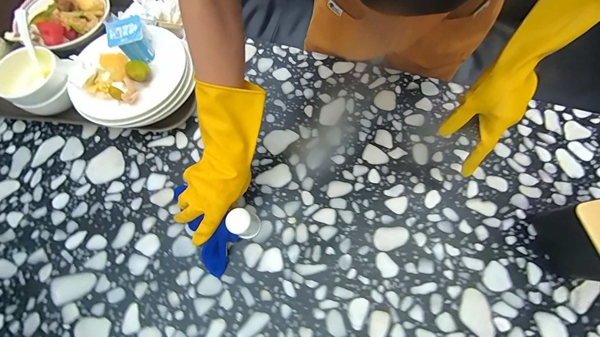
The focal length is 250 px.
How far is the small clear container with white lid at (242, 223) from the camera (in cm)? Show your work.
Edges: (226, 215), (259, 231)
Real size ~ 6.0 cm
Size in the image = sqrt((259 - 226)**2 + (231 - 215)**2) = 37 px
Distance = focal length * real size / size in the image = 250 * 6.0 / 37 = 40.5 cm
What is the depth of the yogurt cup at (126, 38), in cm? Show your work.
Edges: (107, 41), (151, 41)
Real size ~ 8.4 cm
Size in the image = 151 - 107 = 44 px
Distance = focal length * real size / size in the image = 250 * 8.4 / 44 = 47.7 cm
